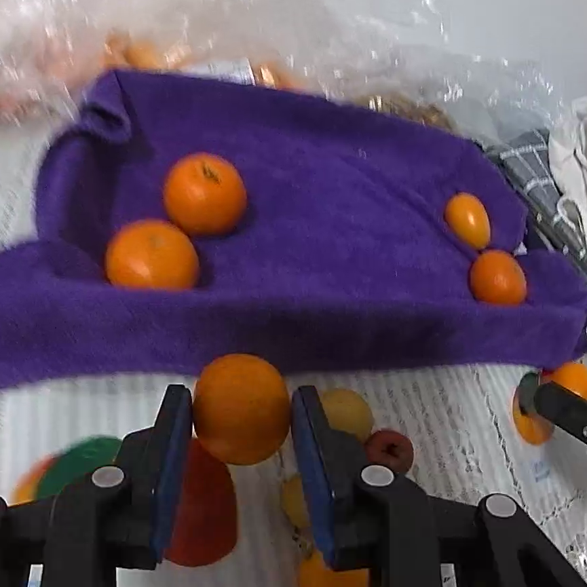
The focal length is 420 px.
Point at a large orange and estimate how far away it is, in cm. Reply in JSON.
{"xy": [241, 398], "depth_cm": 11.7}
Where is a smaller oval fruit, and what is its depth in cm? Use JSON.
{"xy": [467, 217], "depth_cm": 26.0}
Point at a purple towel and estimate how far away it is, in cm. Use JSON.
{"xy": [343, 266], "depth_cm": 22.7}
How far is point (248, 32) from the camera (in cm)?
30.6
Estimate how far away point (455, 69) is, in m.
0.306
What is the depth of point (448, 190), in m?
0.316
